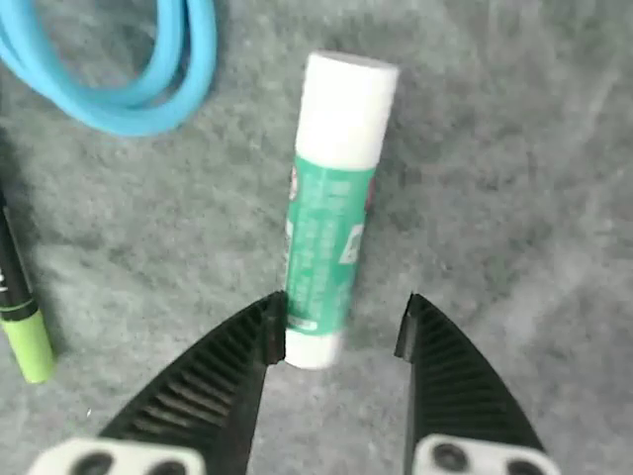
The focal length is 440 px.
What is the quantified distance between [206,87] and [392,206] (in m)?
0.06

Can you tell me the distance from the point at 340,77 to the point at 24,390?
0.515 ft

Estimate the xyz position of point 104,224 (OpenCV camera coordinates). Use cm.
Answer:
(-6.4, -0.4, 12.9)

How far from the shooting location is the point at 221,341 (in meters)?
0.11

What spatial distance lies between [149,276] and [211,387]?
0.06 m

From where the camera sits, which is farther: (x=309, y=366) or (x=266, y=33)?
(x=309, y=366)

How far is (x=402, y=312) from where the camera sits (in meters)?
0.14

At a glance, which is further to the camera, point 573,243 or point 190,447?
point 573,243

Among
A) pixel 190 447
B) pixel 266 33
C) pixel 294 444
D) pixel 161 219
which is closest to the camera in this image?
pixel 190 447

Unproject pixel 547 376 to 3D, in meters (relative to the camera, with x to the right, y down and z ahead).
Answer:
(0.071, 0.045, 0.144)

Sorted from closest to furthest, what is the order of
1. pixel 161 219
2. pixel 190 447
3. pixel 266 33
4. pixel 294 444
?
pixel 190 447, pixel 266 33, pixel 161 219, pixel 294 444

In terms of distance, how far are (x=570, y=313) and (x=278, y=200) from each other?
93 mm

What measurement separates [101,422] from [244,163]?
0.384ft

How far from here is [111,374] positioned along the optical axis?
0.15 meters

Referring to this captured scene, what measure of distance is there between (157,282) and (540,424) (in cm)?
13.6

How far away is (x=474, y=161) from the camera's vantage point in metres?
0.12

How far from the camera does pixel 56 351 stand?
151mm

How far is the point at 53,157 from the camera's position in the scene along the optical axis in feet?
0.40

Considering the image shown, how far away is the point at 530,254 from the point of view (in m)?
0.13

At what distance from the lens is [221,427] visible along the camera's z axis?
0.275 ft

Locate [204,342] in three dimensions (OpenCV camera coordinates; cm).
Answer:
(-2.9, 2.5, 10.6)

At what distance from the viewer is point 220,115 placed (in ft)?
0.37

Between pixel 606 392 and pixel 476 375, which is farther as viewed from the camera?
pixel 606 392
